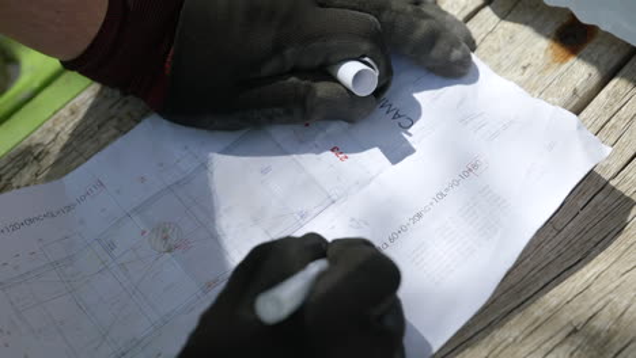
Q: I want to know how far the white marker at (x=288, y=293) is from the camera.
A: Roughly 53.7 cm.
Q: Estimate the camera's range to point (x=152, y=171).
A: Roughly 70.3 cm.
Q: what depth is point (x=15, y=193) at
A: Roughly 69.8 cm.
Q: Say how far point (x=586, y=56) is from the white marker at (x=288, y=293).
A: Roughly 34.1 cm.
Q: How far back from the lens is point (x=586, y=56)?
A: Roughly 70.6 cm.
